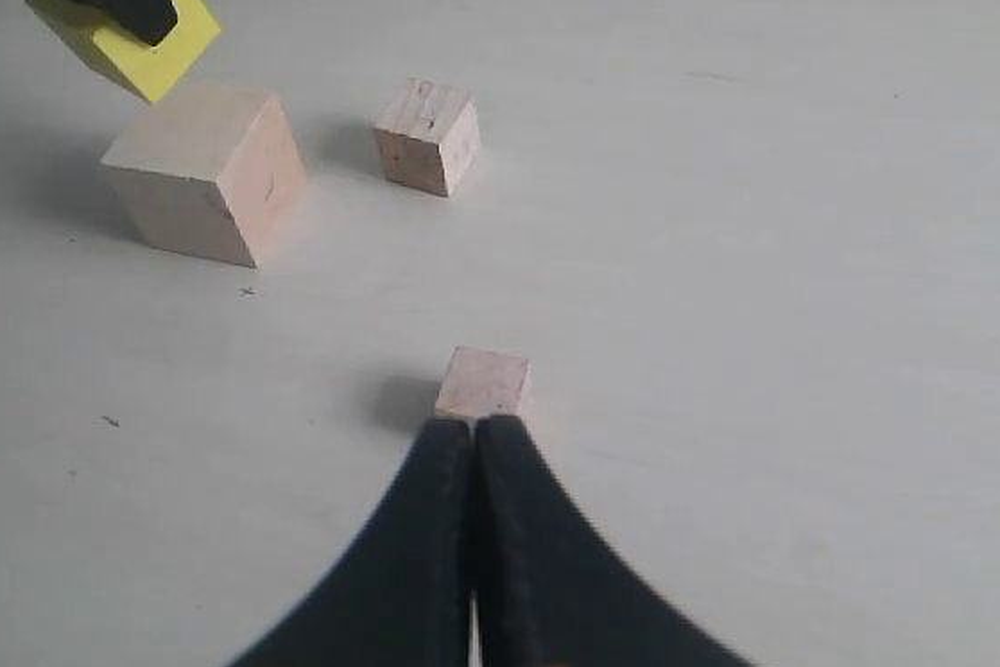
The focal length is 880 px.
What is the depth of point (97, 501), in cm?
46.6
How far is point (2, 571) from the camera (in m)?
0.448
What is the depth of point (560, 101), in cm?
62.1
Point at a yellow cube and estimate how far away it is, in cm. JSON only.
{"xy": [147, 70], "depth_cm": 45.5}
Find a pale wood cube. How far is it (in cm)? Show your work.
Position in the image: (206, 173)
Edges: (110, 150), (301, 187)
Span in the image = sqrt((301 - 110)^2 + (187 - 150)^2) = 195 px
True span: about 12.0 cm
Depth = focal length * true span / span in the image = 880 * 12.0 / 195 = 54.2 cm
